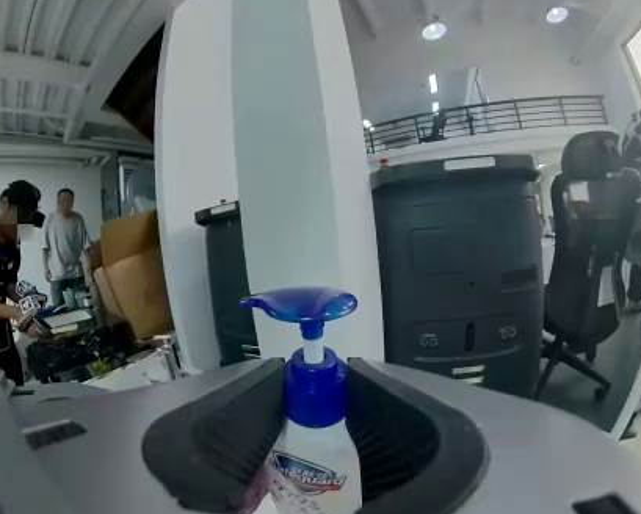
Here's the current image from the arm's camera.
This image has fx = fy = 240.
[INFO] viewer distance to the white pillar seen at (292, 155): 382 millimeters
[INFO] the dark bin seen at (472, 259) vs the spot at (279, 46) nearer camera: The spot at (279, 46)
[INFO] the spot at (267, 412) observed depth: 95 millimeters
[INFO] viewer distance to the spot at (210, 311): 1176 millimeters
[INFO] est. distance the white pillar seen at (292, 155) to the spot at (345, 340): 330 millimeters
